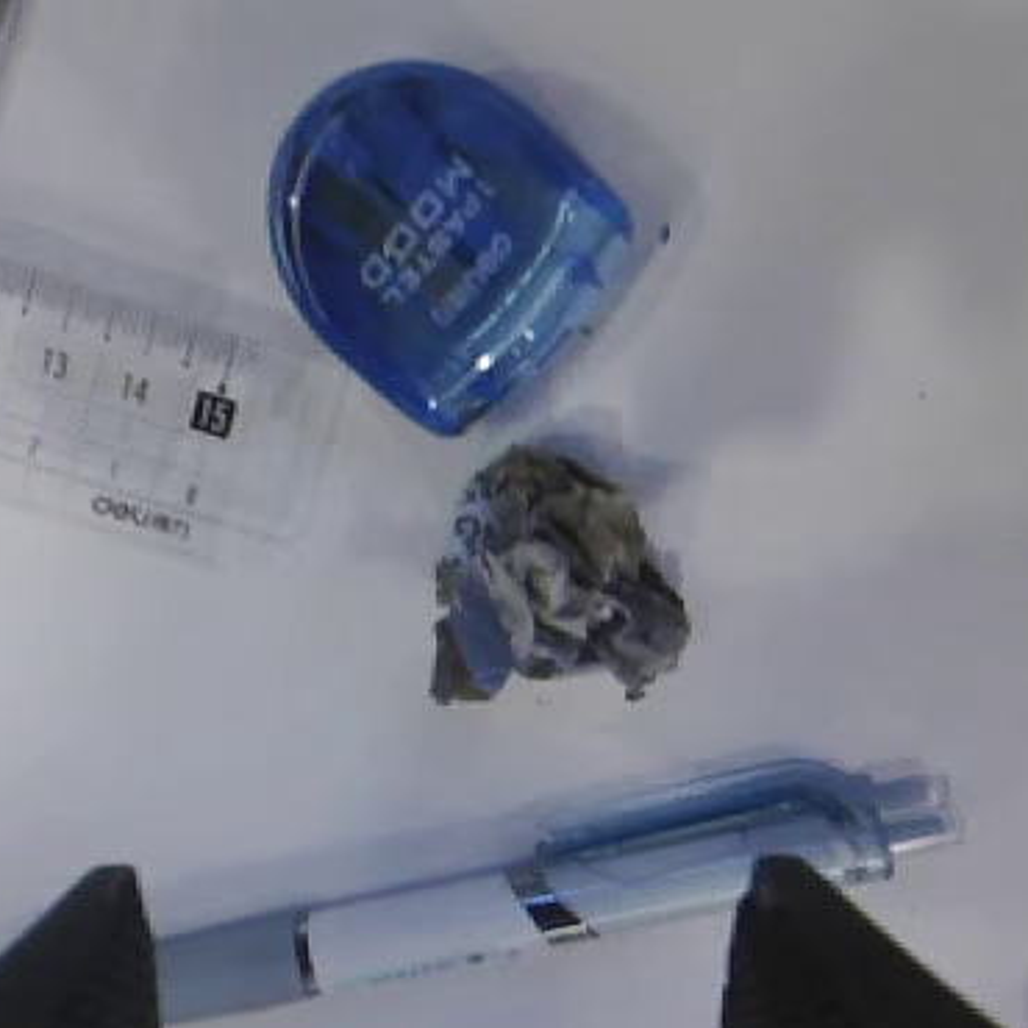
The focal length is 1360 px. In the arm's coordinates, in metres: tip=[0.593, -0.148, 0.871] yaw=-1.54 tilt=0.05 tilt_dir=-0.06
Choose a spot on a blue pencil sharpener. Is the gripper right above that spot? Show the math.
Blue pencil sharpener: at (454, 248)
Where the gripper would land: (424, 638)
Offset right in the picture ≈ 0.004 m
Offset up in the picture ≈ 0.050 m
Picture right, in the arm's axes = (cos(yaw), sin(yaw)) = (cos(-1.54), sin(-1.54)) = (0.031, -1.000)
Picture up, in the arm's axes = (-sin(yaw), cos(yaw)) = (1.000, 0.031)
Move = offset right · picture right + offset up · picture up = 0.004 · (0.031, -1.000) + 0.050 · (1.000, 0.031) = (0.050, -0.002) m
Target = tip + move = (0.593, -0.148) + (0.050, -0.002) = (0.643, -0.150) m
Length of the move = √(0.050² + (-0.002)²) = 0.050 m
Lined up (within 0.02 m)? 0.050 ≥ 0.02, so no
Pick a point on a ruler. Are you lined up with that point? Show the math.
Ruler: at (59, 390)
Where the gripper would land: (424, 638)
Offset right in the picture ≈ -0.046 m
Offset up in the picture ≈ 0.031 m
Picture right, in the arm's axes = (cos(yaw), sin(yaw)) = (cos(-1.54), sin(-1.54)) = (0.031, -1.000)
Picture up, in the arm's axes = (-sin(yaw), cos(yaw)) = (1.000, 0.031)
Move = offset right · picture right + offset up · picture up = -0.046 · (0.031, -1.000) + 0.031 · (1.000, 0.031) = (0.030, 0.047) m
Target = tip + move = (0.593, -0.148) + (0.030, 0.047) = (0.623, -0.101) m
Length of the move = √(0.030² + 0.047²) = 0.056 m
Lined up (within 0.02 m)? 0.056 ≥ 0.02, so no
